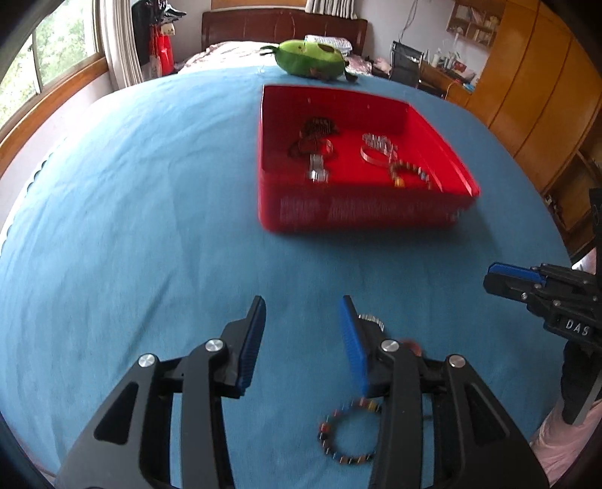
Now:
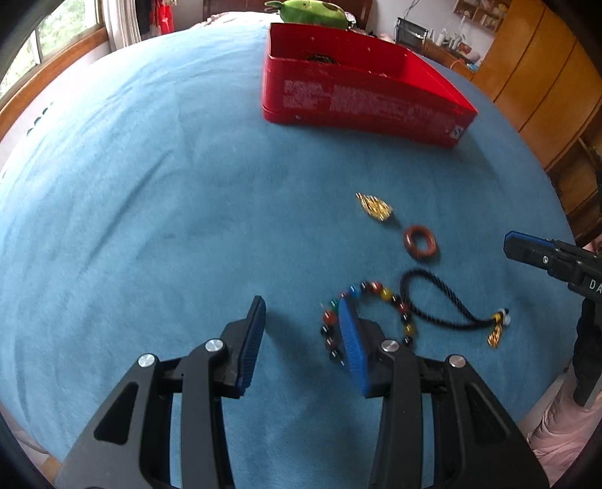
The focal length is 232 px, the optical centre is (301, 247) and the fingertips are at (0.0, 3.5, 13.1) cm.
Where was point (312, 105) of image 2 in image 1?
[309, 218]
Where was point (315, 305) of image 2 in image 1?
[313, 420]
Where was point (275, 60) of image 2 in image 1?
[269, 179]
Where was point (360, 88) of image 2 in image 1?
[358, 198]
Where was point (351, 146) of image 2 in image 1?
[347, 258]
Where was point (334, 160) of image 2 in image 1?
[331, 280]
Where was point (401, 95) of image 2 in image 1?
[400, 197]
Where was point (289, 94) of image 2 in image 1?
[286, 211]
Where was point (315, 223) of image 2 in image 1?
[314, 351]
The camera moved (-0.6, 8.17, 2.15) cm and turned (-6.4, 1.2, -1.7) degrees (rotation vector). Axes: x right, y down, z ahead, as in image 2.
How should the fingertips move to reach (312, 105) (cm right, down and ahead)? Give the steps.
In image 1: (309, 218)
Lens distortion: too large to triangulate
Estimated depth ≈ 18.6 cm
Right of the camera ≈ 1.0 cm
Down from the camera ≈ -13.2 cm
From the fingertips = (right, down, depth) − fingertips = (1.0, -13.2, 18.6) − (0.0, 3.5, 13.1) = (1.0, -16.7, 5.5) cm
Between the fingers? no
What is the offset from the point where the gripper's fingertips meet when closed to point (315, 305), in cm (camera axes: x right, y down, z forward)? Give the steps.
In image 1: (313, 420)
Lens distortion: too large to triangulate
Estimated depth ≈ 13.6 cm
Right of the camera = (x − centre x) × depth / focal length = (315 − 301) × 13.6 / 232 = 0.8 cm
Down from the camera = (y − centre y) × depth / focal length = (305 − 247) × 13.6 / 232 = 3.4 cm
From the fingertips = (right, down, depth) − fingertips = (0.8, 3.4, 13.6) − (0.0, 3.5, 13.1) = (0.8, -0.1, 0.5) cm
Between the fingers? maybe
